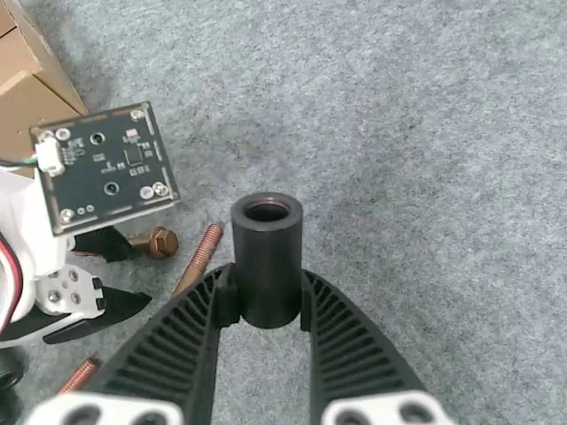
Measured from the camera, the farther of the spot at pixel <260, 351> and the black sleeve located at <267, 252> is the spot at pixel <260, 351>.
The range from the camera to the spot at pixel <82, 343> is 24.6 centimeters.
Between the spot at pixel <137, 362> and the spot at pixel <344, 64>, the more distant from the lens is the spot at pixel <344, 64>.
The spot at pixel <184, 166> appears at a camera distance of 27.8 centimeters.
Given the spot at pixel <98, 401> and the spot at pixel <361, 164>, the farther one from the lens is the spot at pixel <361, 164>.
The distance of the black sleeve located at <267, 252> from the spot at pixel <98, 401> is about 5.3 centimeters.
